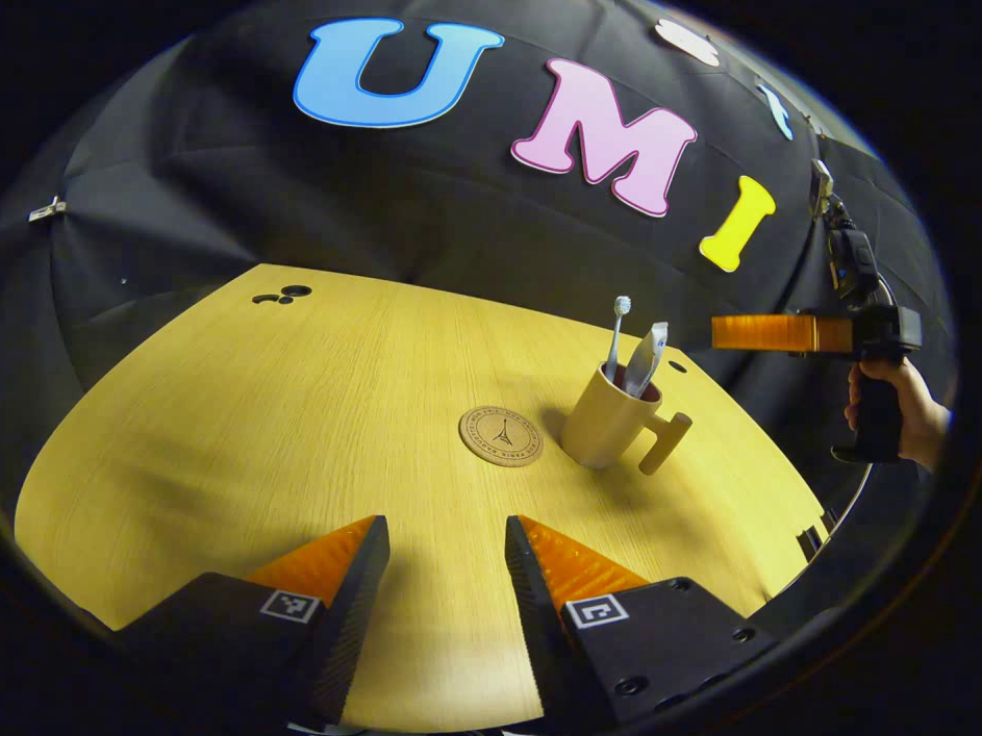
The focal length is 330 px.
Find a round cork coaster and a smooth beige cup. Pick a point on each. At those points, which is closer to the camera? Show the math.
Round cork coaster: pixel (499, 432), depth ≈ 33.4 cm
Smooth beige cup: pixel (609, 416), depth ≈ 29.0 cm
Depths: 29.0 < 33.4
Closer: smooth beige cup
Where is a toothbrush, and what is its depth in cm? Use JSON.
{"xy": [609, 370], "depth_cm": 31.9}
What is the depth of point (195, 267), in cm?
48.4
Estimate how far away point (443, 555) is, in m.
0.203
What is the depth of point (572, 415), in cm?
33.5
